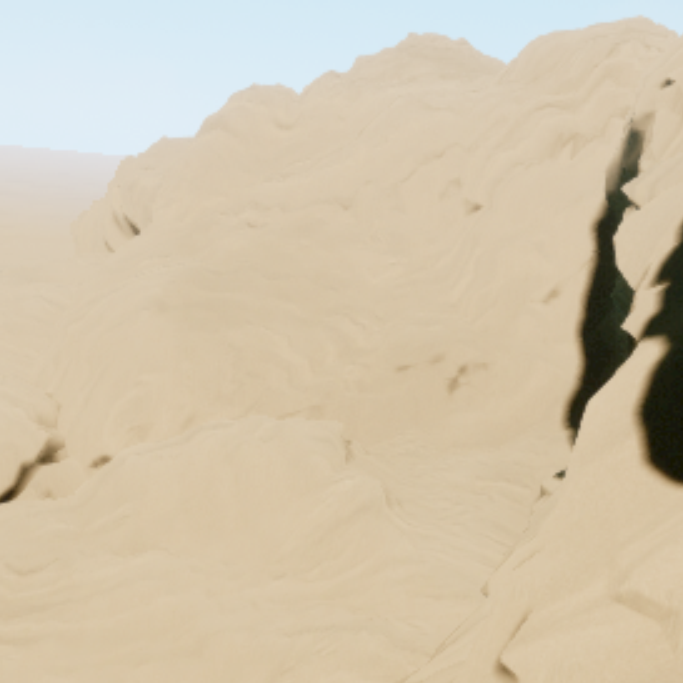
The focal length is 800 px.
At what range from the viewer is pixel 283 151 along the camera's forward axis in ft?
125

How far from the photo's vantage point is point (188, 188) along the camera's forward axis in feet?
122

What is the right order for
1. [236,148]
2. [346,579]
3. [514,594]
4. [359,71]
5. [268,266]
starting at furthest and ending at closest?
[359,71] > [236,148] > [268,266] > [346,579] > [514,594]

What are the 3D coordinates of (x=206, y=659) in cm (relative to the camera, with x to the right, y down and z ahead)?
(-345, 824, 1993)

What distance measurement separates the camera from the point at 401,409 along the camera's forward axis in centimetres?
3025

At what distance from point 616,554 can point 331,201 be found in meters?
29.4

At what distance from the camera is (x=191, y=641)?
20269 mm

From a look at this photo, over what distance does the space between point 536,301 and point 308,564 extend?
14.5 meters

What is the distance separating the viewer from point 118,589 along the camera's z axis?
21752 millimetres

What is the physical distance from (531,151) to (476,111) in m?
4.07

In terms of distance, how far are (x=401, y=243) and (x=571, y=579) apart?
27.8 m

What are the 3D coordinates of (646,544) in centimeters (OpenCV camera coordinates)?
(265, 176, 657)

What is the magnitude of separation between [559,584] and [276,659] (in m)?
13.4

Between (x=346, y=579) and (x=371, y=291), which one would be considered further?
(x=371, y=291)

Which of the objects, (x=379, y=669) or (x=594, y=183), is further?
(x=594, y=183)

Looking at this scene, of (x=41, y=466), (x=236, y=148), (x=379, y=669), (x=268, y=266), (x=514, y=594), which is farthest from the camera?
(x=236, y=148)

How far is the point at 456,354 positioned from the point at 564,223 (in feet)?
20.7

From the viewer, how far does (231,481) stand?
917 inches

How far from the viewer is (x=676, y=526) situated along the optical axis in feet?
21.3

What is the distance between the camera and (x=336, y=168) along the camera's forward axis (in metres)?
35.6

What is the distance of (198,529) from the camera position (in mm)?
23390

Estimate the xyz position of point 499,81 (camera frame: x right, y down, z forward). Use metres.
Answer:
(7.42, -11.62, 38.69)

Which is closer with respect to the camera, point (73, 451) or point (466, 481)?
point (466, 481)
